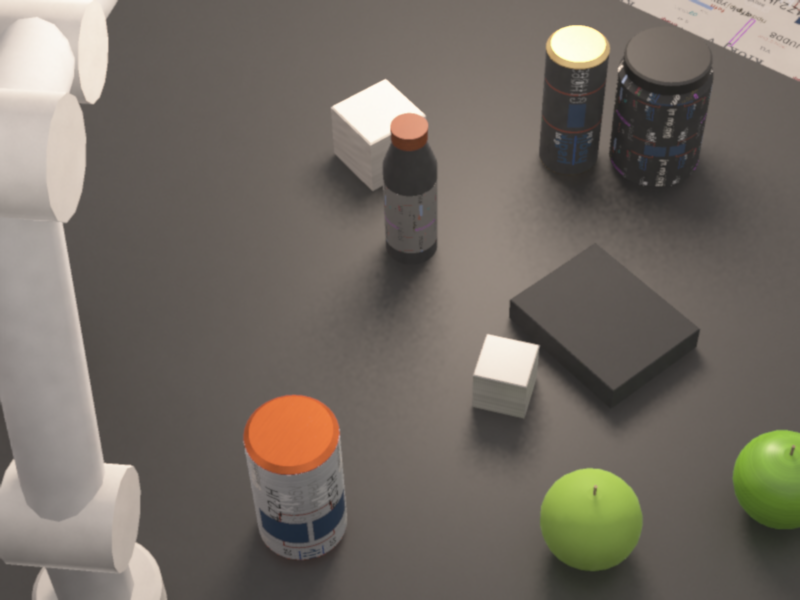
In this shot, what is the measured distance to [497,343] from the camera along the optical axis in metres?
1.201

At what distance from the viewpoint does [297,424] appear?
1.059 meters

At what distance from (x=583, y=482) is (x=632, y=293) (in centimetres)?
22.0

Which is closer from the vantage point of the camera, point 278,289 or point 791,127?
point 278,289

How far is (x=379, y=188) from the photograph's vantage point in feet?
4.491

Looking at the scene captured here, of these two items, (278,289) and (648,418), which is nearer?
(648,418)

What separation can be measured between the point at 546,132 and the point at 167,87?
37.0 centimetres

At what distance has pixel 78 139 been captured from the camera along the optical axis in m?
0.840

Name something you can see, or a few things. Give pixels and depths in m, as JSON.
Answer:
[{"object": "cube", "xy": [368, 129], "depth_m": 1.332}, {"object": "box", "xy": [603, 324], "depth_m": 1.234}]

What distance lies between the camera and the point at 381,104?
135.1cm

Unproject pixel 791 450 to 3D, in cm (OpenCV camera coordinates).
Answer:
(27.9, 10.7, 109.6)

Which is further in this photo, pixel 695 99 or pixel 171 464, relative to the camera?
pixel 695 99

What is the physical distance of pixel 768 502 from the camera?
1099 mm

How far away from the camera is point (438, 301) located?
1.285 m

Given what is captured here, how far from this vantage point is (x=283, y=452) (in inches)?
41.13

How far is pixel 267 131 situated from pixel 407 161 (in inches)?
9.30

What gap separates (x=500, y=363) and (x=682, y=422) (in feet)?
0.495

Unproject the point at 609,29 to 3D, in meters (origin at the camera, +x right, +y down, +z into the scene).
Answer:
(0.204, -0.263, 1.498)
